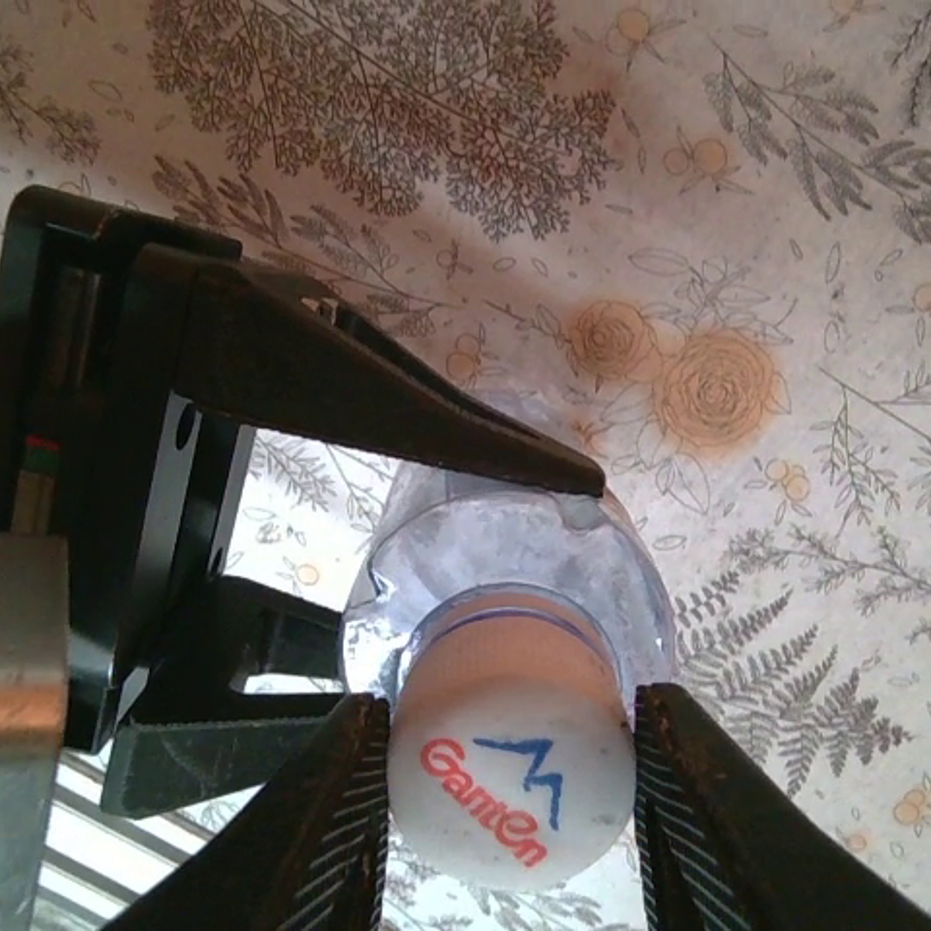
Please determine how far apart the white cap at pixel 511,755 and the red-and-white label at pixel 514,829 are.
10 millimeters
Tell me which of the red-and-white label at pixel 514,829 and the patterned cloth at pixel 786,247 sits nearer to the lens.
[1] the red-and-white label
[2] the patterned cloth
[1] the red-and-white label
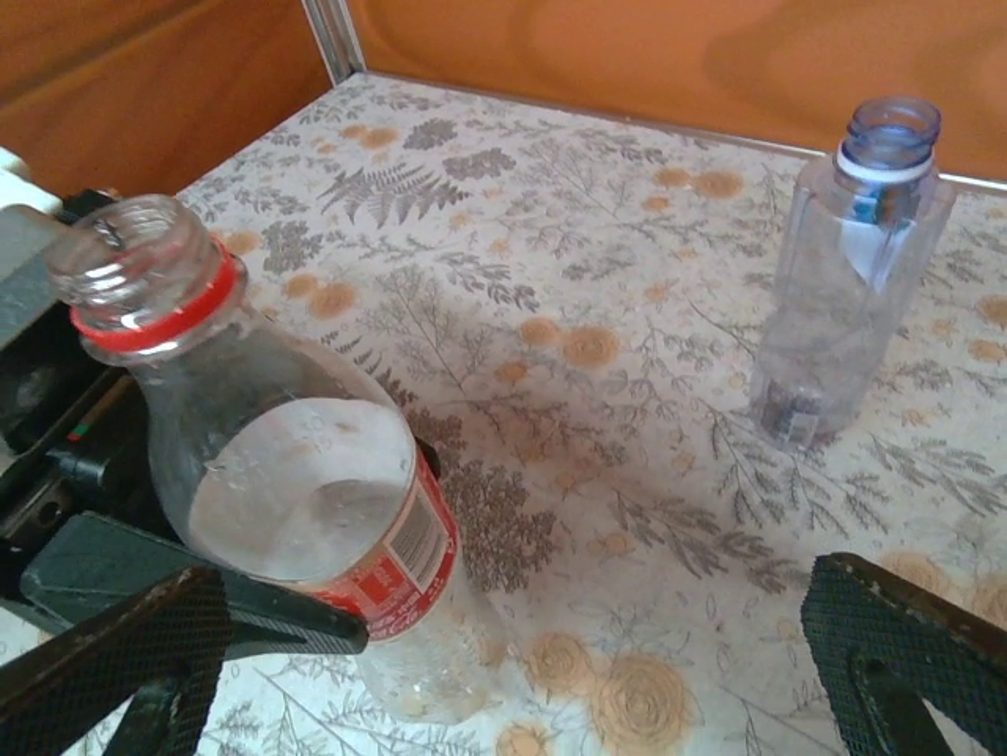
Please determine how far apart the patterned cloth at pixel 546,276 and the labelled bottle at pixel 291,476 are.
[1] 352 millimeters
[2] 208 millimeters
[3] 123 millimeters
[1] 352 millimeters
Tell me which of the plain bluish bottle at pixel 872,205 and the labelled bottle at pixel 291,476 sits nearer to the lens.
[1] the labelled bottle
[2] the plain bluish bottle
[1] the labelled bottle
